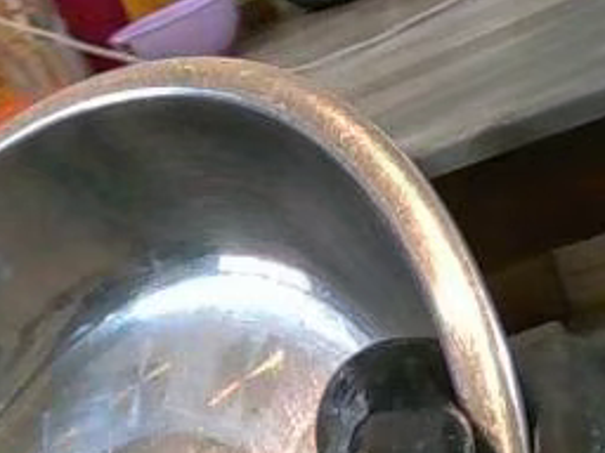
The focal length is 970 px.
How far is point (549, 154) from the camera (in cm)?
52.2
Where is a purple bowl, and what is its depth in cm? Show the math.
Location: (197, 27)
Opposite edges: (127, 50), (236, 14)
Size in the image = sqrt((236 - 127)**2 + (50 - 14)**2) = 115 px
True size ~ 11.6 cm
Distance = focal length * true size / size in the image = 970 * 11.6 / 115 = 97.8 cm
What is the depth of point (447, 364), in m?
0.088
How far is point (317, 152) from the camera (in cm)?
11.4
